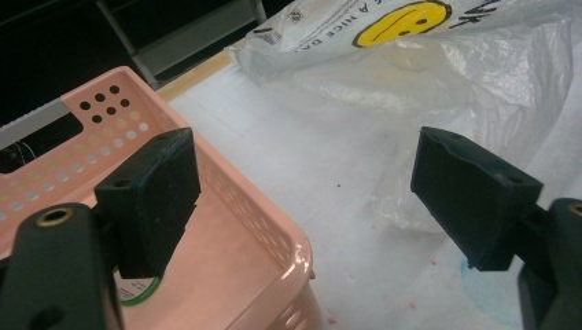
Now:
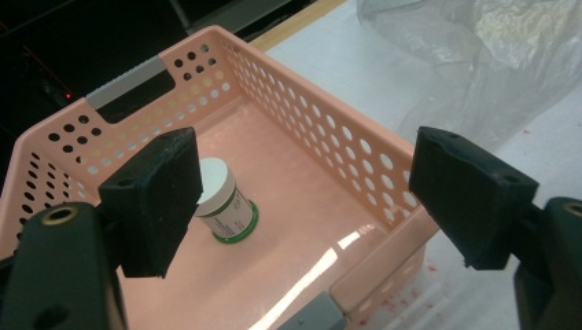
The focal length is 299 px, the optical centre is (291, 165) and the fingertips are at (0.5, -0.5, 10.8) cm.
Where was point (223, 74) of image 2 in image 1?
[139, 115]
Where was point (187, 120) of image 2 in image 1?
[100, 165]
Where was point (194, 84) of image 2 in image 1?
[106, 126]
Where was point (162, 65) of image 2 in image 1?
[65, 108]
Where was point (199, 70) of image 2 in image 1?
[111, 112]
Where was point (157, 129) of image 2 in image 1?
[64, 176]
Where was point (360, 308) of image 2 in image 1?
out of view
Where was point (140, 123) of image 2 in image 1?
[43, 170]
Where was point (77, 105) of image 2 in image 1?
out of view
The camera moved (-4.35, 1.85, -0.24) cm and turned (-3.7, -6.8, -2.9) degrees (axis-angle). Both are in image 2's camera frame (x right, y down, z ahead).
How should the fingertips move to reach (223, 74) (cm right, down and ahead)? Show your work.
Match in image 1: (139, 115)
Lens distortion: small
With the camera's turn undone = (139, 115) rotated by (3.7, 6.8, 2.9) degrees = (183, 91)
Disparity in x = 183 - 223 = -40 px
Pixels from centre = 183 - 291 = -108 px
Depth = (focal length · move right - pixels from centre · move ahead) / disparity = (299 · (-4.35) - (-108) · (-0.24)) / (-40) = (-1300.65 - 25.92) / (-40) = -1326.57 / (-40) = 33.2 cm
Right of the camera = (x - centre x) · depth / focal length = (223 - 291) · 33.2 / 299 = -7.6 cm
Down from the camera = (y - centre y) · depth / focal length = (74 - 165) · 33.2 / 299 = -10.1 cm
Offset = (right, down, depth) - fingertips = (-7.6, -10.1, 33.2) - (0.5, -0.5, 10.8) = (-8.1, -9.6, 22.4) cm
Between the fingers? no
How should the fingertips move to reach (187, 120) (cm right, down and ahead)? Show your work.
Match in image 1: (100, 165)
Lens distortion: small
With the camera's turn undone = (100, 165) rotated by (3.7, 6.8, 2.9) degrees = (147, 138)
Disparity in x = 147 - 187 = -40 px
Pixels from centre = 147 - 291 = -144 px
Depth = (focal length · move right - pixels from centre · move ahead) / disparity = (299 · (-4.35) - (-144) · (-0.24)) / (-40) = (-1300.65 - 34.56) / (-40) = -1335.21 / (-40) = 33.4 cm
Right of the camera = (x - centre x) · depth / focal length = (187 - 291) · 33.4 / 299 = -11.6 cm
Down from the camera = (y - centre y) · depth / focal length = (120 - 165) · 33.4 / 299 = -5.0 cm
Offset = (right, down, depth) - fingertips = (-11.6, -5.0, 33.4) - (0.5, -0.5, 10.8) = (-12.1, -4.5, 22.6) cm
Between the fingers? no
